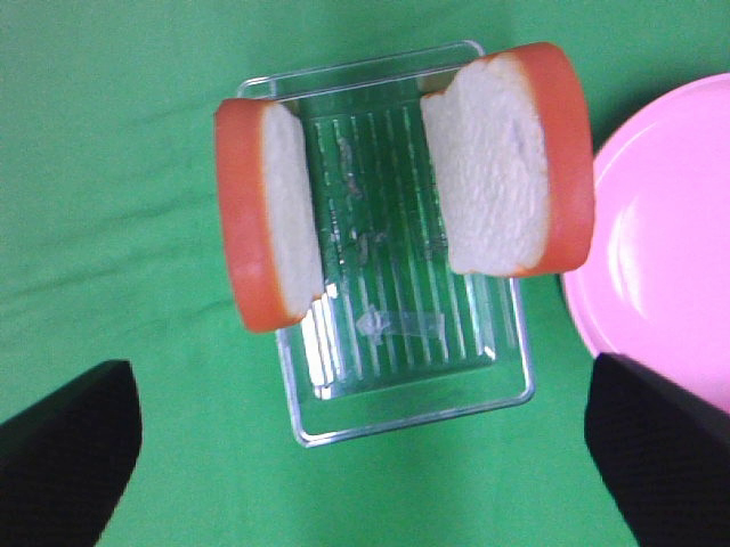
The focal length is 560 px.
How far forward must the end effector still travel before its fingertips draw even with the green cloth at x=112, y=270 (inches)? 8.8
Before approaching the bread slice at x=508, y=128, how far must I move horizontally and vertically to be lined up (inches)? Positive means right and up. (2.5, 1.4)
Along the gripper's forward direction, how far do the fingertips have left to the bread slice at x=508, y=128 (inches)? 5.4
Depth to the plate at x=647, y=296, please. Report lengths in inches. 14.0
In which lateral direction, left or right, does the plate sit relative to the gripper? right
